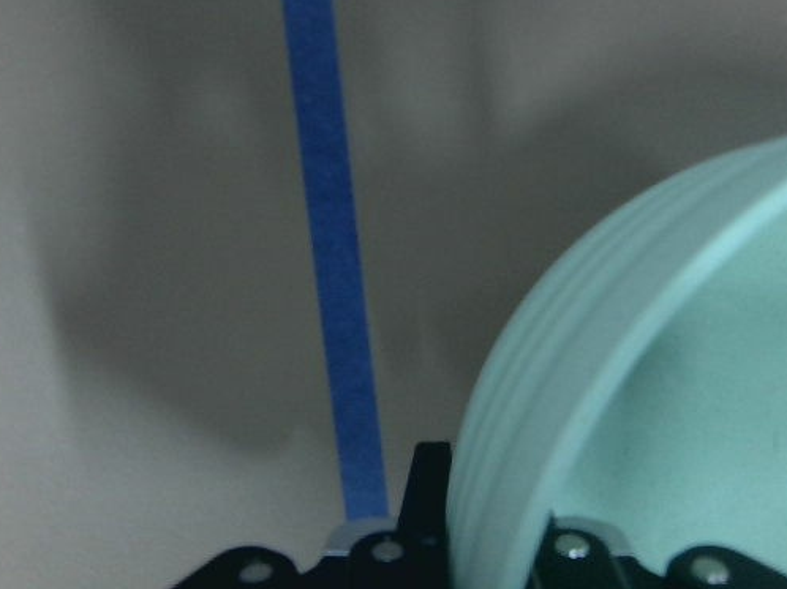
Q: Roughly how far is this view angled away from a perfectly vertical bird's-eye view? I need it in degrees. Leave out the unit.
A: 19
